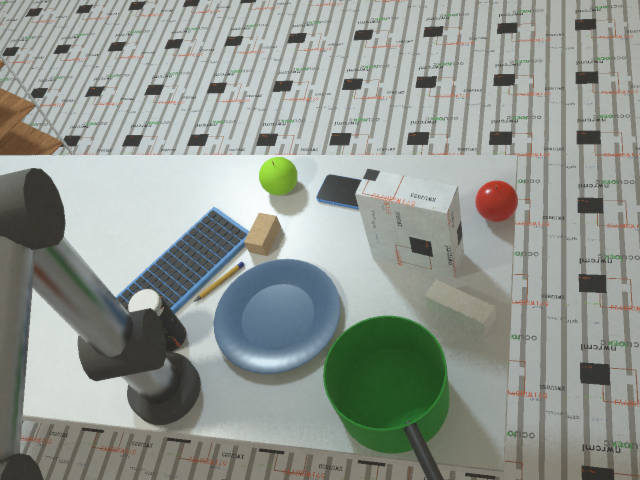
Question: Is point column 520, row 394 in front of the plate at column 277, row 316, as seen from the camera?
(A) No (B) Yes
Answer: A

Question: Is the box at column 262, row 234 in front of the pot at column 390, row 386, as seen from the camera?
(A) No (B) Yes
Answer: A

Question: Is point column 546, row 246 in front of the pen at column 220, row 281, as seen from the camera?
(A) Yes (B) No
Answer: B

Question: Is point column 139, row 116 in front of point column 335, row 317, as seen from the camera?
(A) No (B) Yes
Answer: A

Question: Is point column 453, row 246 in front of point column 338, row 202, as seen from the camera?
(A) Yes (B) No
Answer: A

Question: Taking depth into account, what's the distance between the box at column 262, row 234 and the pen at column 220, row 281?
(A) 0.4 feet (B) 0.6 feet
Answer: A

